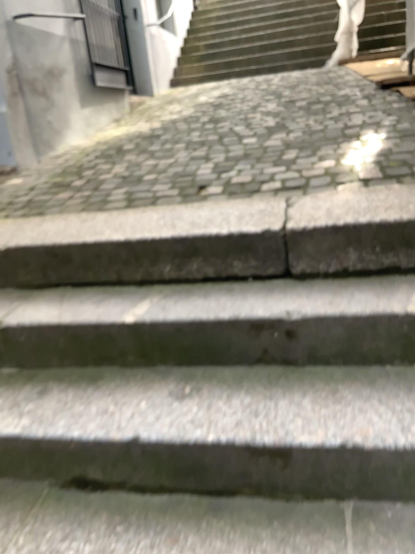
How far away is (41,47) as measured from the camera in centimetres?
320

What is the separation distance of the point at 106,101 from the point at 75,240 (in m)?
3.00

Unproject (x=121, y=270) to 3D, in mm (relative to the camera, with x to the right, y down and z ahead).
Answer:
(-295, -1, 1616)

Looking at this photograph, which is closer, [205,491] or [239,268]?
[205,491]

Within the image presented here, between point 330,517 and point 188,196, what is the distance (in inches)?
52.7

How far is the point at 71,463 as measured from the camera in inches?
47.6

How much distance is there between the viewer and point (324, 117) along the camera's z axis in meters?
3.16

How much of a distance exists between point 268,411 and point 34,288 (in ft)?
3.30

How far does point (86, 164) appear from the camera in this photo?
2.92 m

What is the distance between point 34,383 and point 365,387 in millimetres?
969

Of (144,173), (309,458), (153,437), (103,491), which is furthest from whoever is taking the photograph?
(144,173)

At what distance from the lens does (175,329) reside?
1366 millimetres

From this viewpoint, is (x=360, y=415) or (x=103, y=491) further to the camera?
(x=103, y=491)

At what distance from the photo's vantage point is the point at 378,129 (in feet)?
8.58

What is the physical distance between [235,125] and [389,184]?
71.3 inches

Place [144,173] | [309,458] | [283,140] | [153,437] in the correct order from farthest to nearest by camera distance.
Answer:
[283,140] → [144,173] → [153,437] → [309,458]

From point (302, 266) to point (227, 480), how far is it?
661 mm

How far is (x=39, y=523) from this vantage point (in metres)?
1.13

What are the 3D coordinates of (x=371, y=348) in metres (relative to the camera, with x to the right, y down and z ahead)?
(0.44, 0.21, 1.25)

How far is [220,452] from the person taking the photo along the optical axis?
108 centimetres

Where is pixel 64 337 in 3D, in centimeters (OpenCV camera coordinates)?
(-44, 21, 145)

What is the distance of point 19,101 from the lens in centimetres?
290

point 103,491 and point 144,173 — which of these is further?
point 144,173
